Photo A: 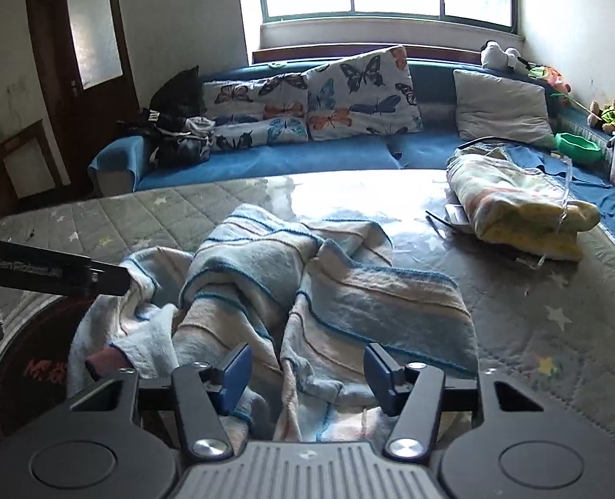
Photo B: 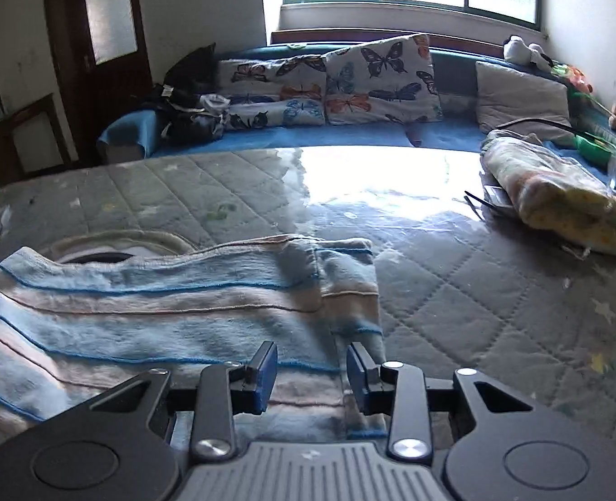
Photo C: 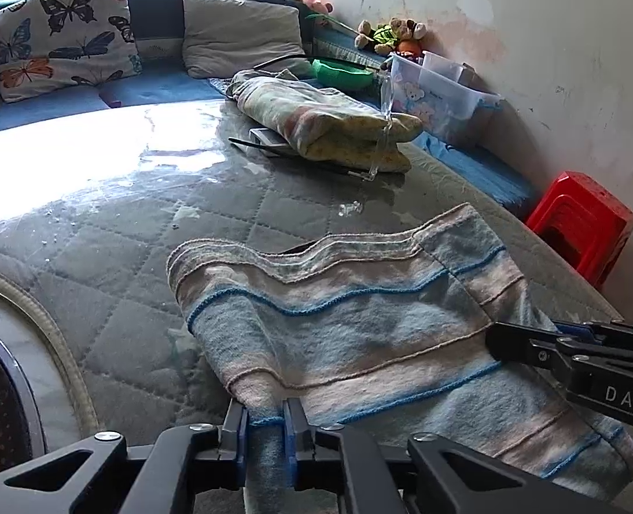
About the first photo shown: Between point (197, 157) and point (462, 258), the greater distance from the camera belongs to point (197, 157).
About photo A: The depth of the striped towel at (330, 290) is 0.24 m.
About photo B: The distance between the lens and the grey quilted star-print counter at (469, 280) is 0.23 m.
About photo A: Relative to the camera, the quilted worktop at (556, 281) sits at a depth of 0.26 m.
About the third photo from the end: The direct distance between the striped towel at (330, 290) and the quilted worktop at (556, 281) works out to 0.23 m.
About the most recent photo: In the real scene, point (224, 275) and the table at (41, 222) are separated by 0.17 m, point to point.
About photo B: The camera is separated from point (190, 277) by 0.25 m.
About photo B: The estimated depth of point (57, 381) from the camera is 0.17 m.
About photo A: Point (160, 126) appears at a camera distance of 1.42 m.
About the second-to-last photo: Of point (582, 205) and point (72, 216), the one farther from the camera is point (72, 216).
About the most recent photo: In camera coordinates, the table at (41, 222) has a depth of 0.26 m.
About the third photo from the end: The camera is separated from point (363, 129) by 1.59 m.
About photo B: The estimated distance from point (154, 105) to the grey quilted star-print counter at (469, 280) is 1.55 m.
